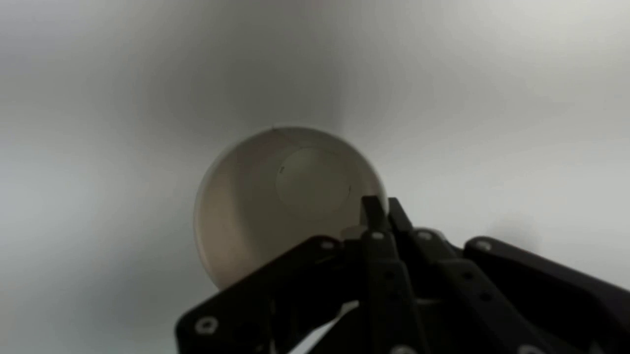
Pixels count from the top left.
If I'm looking through this camera, how far away is the surface at (126, 228)? (in cm) Leave out the unit.
29.2
Find the distance between the surface at (269, 79) and the camera. (in cm) Leave out the unit.
28.3
How far does the surface at (143, 316) lie from the point of view of this shot? (in cm) Leave out the unit.
30.0
Where along the depth axis is the surface at (12, 184), counting from the camera? (in cm) Leave out the unit.
28.6
Let me know the depth of the surface at (442, 148). (in cm) Leave out the unit.
29.2
